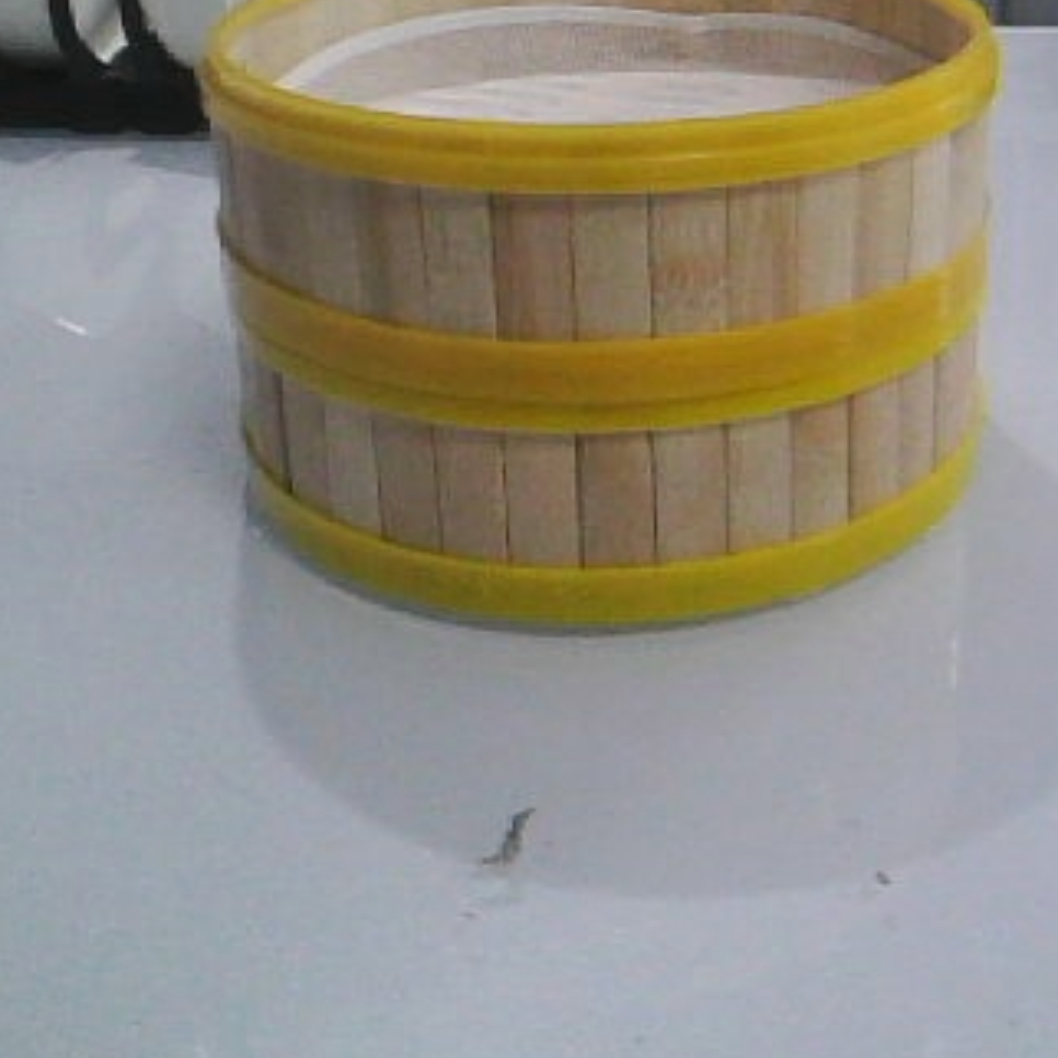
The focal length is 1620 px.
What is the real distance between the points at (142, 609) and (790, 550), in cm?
16.7
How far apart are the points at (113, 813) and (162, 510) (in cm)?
12.9
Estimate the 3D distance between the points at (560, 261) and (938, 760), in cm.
14.0
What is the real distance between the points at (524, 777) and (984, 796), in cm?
10.0
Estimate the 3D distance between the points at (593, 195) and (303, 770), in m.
0.143
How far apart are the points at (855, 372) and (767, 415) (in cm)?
2.6
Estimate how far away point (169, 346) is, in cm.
56.0
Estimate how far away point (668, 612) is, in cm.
40.0
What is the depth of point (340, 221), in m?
0.377
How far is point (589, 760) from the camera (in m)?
0.361
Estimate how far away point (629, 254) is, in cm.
36.6
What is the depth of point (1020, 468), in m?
0.479
